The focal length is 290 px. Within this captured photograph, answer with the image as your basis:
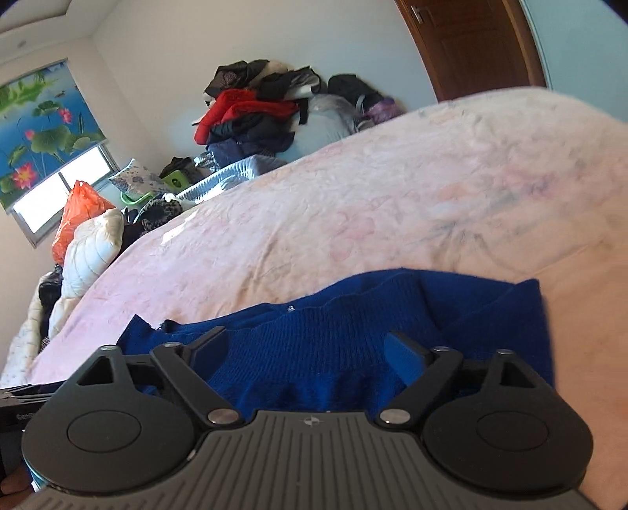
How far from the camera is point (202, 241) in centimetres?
50.3

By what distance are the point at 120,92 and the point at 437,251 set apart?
3319 mm

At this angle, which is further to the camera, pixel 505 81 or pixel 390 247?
pixel 505 81

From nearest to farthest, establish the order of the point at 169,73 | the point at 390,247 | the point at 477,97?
1. the point at 390,247
2. the point at 477,97
3. the point at 169,73

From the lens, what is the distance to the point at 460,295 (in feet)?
0.552

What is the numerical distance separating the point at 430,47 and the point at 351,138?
1.808 metres

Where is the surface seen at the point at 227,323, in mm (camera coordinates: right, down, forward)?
(-81, 60, 269)

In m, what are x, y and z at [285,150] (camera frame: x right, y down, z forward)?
(-0.166, -0.693, 1.740)

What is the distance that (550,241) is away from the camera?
16.3cm

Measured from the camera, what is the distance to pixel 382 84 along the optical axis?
1.863m

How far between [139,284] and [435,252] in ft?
1.695

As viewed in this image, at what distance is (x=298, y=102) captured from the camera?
1.735m

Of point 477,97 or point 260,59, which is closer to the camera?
point 477,97

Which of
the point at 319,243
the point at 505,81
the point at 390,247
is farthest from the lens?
the point at 505,81

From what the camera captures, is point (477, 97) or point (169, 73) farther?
point (169, 73)

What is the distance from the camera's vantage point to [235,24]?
5.543 ft

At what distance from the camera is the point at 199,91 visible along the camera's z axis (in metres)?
2.113

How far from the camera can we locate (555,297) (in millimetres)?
133

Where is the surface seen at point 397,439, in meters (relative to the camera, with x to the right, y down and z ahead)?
(0.017, 0.036, 0.049)

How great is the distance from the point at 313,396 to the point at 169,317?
0.268 m

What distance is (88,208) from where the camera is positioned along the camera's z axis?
3.139 feet

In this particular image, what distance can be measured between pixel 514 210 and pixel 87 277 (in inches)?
41.23

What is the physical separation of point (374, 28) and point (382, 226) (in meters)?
2.154
